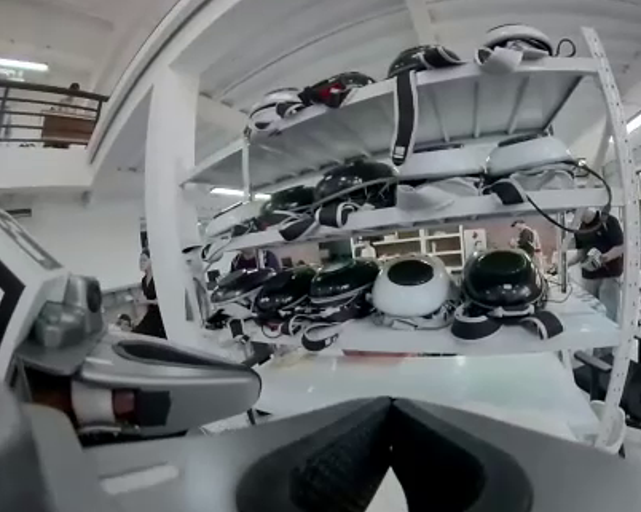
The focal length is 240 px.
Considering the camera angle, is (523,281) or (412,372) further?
(412,372)

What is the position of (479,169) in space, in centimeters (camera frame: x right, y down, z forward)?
(46.9, -28.4, 62.1)

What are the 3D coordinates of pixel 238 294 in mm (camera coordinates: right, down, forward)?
(-438, 194, 1301)

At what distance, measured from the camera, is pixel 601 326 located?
380 mm

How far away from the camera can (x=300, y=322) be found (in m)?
0.94

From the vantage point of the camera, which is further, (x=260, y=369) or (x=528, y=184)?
(x=260, y=369)

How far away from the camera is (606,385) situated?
52.8 cm

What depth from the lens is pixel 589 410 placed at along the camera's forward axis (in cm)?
39.0

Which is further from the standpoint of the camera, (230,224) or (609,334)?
(230,224)

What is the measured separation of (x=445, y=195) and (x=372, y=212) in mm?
226

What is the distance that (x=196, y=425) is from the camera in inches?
4.54

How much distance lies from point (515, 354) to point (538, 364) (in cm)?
15.3

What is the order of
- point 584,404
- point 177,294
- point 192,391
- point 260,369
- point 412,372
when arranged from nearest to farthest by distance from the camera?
point 192,391 → point 584,404 → point 412,372 → point 177,294 → point 260,369

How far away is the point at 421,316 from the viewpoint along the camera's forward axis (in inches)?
28.61

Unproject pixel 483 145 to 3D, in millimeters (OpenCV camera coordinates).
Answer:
(766, -579, 969)

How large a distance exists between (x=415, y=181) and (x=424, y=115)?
1.205ft

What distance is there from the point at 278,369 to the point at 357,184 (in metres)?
1.31

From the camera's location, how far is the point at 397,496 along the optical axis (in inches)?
17.83

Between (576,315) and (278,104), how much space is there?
129.4cm

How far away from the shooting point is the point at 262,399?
1194 mm

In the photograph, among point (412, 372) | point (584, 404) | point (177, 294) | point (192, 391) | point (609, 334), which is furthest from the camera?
point (177, 294)

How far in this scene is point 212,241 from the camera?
3.890 ft

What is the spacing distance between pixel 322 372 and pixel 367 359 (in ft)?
0.95
